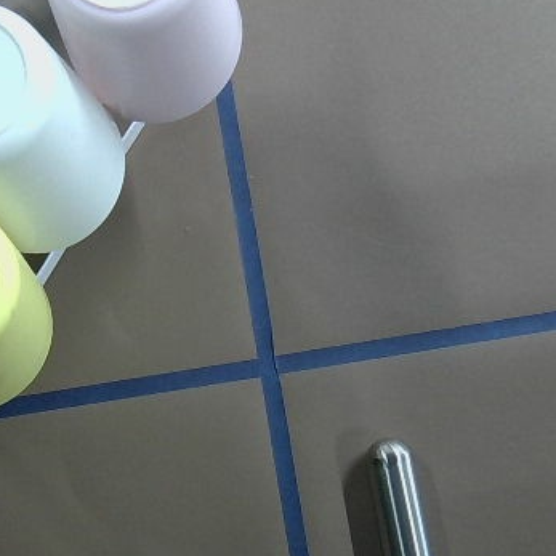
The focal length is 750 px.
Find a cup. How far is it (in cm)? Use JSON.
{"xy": [154, 45], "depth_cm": 26.5}
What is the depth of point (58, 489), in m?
0.39
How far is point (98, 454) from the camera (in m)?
0.39
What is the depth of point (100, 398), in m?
0.39
